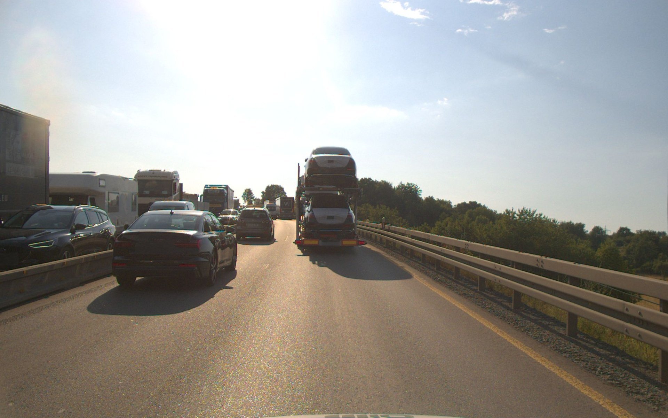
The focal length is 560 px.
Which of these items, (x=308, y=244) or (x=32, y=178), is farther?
(x=308, y=244)

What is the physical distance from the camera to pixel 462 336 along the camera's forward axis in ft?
22.7

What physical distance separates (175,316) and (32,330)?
1.80 m

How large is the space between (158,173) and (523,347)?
30.7 metres

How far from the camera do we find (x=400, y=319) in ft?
26.2

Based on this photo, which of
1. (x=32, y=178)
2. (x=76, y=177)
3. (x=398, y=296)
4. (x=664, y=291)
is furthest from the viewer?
(x=76, y=177)

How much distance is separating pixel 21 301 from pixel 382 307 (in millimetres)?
5588

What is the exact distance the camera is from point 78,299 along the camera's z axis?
936 cm

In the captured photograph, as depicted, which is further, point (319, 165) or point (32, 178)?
point (319, 165)

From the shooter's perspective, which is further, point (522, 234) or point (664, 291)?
point (522, 234)

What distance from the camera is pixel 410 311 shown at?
872cm

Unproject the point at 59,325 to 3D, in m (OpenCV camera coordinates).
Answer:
(-3.60, 1.47, 7.22)

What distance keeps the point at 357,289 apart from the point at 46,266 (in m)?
5.57

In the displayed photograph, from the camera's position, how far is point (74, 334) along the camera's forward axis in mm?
6684

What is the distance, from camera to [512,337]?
22.5ft

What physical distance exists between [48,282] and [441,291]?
23.4 ft

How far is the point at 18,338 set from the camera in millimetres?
6610

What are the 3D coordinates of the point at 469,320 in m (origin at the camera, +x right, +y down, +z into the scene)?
(1.85, 1.55, 7.95)

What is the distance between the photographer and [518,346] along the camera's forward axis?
6402 millimetres

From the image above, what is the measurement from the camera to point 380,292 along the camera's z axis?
10.6 metres

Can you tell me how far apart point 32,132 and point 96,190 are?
576cm

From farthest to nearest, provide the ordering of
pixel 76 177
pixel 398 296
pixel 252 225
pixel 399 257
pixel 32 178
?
1. pixel 252 225
2. pixel 76 177
3. pixel 399 257
4. pixel 32 178
5. pixel 398 296

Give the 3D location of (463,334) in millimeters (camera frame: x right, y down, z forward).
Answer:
(1538, 1520, 6973)
